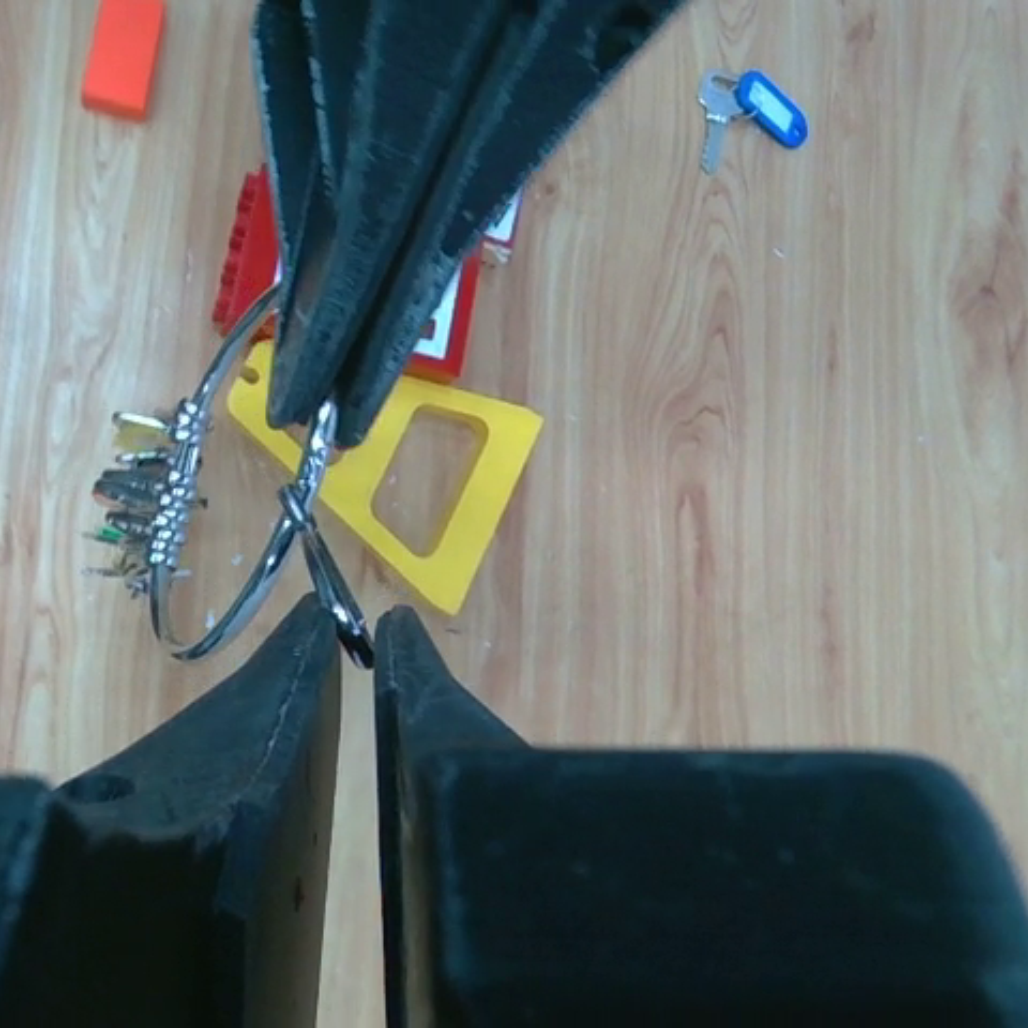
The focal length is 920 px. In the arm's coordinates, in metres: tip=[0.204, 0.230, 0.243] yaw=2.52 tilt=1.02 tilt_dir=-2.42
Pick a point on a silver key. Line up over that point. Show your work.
Silver key: at (720, 106)
Where the gripper would land: (185, 610)
Offset right in the picture ≈ 0.258 m
Offset up in the picture ≈ 0.251 m
Picture right, in the arm's axes = (cos(yaw), sin(yaw)) = (cos(2.52), sin(2.52)) = (-0.813, 0.582)
Picture up, in the arm's axes = (-sin(yaw), cos(yaw)) = (-0.582, -0.813)
Move = offset right × picture right + offset up × picture up = 0.258 × (-0.813, 0.582) + 0.251 × (-0.582, -0.813) = (-0.356, -0.054) m
New position = tip + move = (0.204, 0.230) + (-0.356, -0.054) = (-0.152, 0.176) m
Distance to move = √((-0.356)² + (-0.054)²) = 0.360 m
Lined up already (within 0.02 m)? 0.360 ≥ 0.02, so no
